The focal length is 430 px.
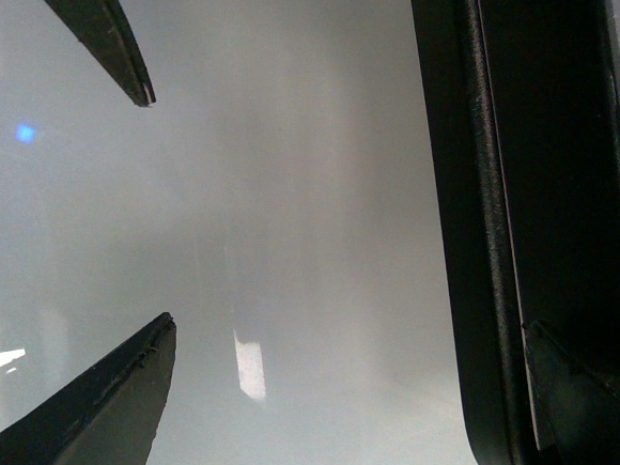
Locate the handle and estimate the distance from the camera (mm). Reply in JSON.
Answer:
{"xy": [477, 244], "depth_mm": 84}

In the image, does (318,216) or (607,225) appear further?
(318,216)

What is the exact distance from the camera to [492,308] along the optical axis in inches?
3.26

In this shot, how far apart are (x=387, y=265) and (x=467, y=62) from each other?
190 millimetres

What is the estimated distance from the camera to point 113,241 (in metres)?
0.204

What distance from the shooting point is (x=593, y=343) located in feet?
0.294

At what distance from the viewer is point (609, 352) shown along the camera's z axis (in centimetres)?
8.7

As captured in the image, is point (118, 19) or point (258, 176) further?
point (258, 176)

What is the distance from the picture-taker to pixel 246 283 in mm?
228

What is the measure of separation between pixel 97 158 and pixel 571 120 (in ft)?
0.639

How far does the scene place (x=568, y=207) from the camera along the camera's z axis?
8.9 cm

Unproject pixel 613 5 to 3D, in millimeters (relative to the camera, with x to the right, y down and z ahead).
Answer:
(60, -45, 84)

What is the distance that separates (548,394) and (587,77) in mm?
67

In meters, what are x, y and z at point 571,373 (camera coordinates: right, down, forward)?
(0.051, 0.028, 0.082)

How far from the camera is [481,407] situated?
3.52 inches

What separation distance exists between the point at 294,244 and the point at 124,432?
0.549 ft

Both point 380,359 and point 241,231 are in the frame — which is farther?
point 380,359

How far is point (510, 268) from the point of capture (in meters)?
0.082
